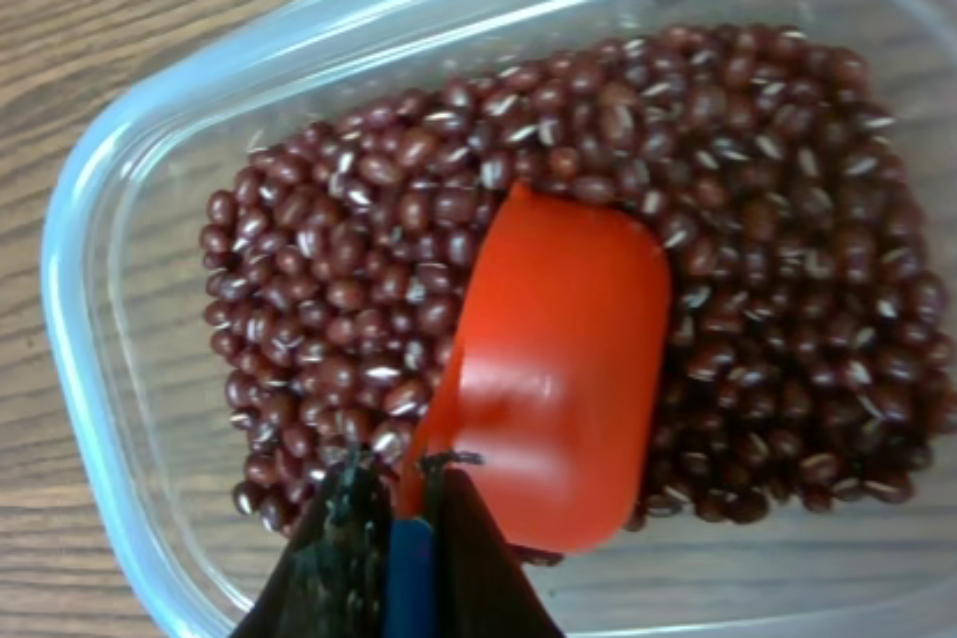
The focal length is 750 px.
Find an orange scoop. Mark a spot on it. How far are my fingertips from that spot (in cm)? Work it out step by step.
Where the fingertips would meet: pixel (419, 506), depth: about 9.5 cm
Orange scoop: pixel (544, 403), depth: about 12.2 cm
Ahead = object depth - fingertip depth = 12.2 - 9.5 = 2.7 cm
Right of the fingertips: about 2.0 cm
Down from the fingertips: about -0.7 cm
Straight-line distance = sqrt(ahead^2 + right^2 + down^2) = sqrt(2.7^2 + 2.0^2 + (-0.7)^2) = 3.4 cm
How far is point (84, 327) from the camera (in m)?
0.131
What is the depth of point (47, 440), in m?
0.231
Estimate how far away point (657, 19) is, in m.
0.138
